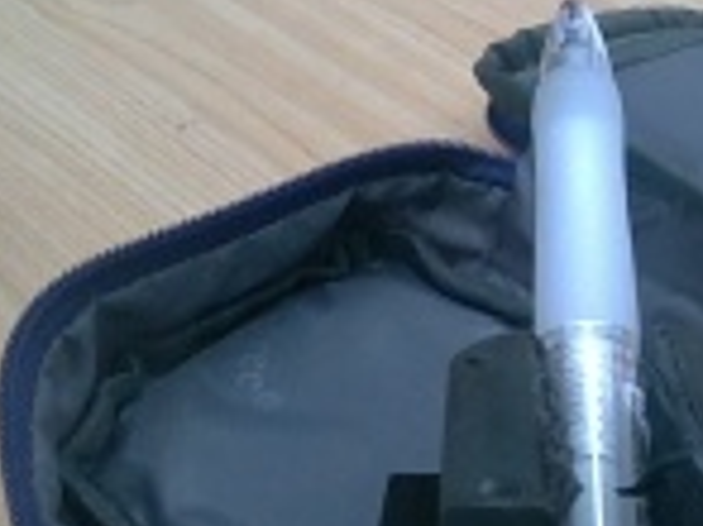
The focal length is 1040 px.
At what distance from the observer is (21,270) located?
10.97 inches

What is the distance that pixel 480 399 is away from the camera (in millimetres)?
88

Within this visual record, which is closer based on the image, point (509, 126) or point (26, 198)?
point (509, 126)

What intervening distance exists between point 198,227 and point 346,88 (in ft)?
0.380

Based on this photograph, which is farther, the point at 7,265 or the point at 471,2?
the point at 471,2

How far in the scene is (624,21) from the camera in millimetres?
284

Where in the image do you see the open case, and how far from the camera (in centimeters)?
[289, 408], 21.5 centimeters

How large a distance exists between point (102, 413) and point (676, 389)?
14.5 cm

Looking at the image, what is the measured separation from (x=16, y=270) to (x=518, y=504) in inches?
8.98

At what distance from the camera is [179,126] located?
31.4cm

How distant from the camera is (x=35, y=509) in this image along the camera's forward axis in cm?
17.4

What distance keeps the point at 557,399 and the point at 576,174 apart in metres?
0.031

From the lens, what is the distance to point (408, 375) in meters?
0.219

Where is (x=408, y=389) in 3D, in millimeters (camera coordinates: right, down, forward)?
(12, 27, 217)

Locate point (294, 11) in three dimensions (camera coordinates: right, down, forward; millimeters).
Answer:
(-17, -81, 353)

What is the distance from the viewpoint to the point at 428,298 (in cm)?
23.4

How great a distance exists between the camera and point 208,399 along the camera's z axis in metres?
0.218

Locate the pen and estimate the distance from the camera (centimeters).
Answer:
(581,241), 10.4 centimeters

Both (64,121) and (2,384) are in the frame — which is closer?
(2,384)
